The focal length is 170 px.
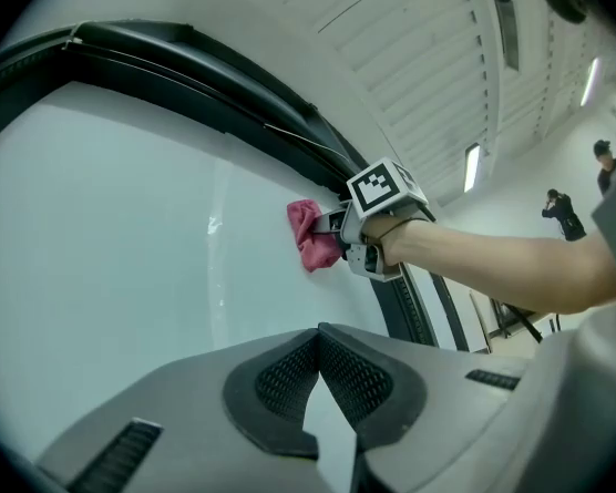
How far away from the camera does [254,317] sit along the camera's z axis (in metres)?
0.184

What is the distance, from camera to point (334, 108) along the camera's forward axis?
3.448 ft

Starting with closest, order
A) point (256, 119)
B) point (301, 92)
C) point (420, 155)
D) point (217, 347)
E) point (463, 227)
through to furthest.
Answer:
point (217, 347) → point (256, 119) → point (301, 92) → point (420, 155) → point (463, 227)

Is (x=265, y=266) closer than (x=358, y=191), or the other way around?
(x=358, y=191)

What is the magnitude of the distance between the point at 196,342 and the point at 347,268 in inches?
12.95

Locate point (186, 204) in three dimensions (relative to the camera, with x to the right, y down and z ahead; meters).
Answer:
(-0.156, -0.054, 0.186)

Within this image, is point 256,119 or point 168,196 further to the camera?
point 256,119

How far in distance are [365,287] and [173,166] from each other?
0.457m

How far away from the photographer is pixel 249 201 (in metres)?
0.270

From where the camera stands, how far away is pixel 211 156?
251 millimetres

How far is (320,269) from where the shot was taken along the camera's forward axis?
1.035 ft

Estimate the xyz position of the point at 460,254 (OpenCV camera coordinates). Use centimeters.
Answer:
(17.5, 0.9, 15.0)

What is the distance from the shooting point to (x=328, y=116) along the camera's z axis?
1.106 meters

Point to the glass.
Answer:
(125, 240)

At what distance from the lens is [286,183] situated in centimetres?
38.4

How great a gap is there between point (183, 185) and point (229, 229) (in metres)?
0.092

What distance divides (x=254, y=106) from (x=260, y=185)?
6.47 inches

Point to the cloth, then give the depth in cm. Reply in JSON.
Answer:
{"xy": [311, 236], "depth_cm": 30.9}

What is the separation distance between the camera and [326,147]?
39.6 cm
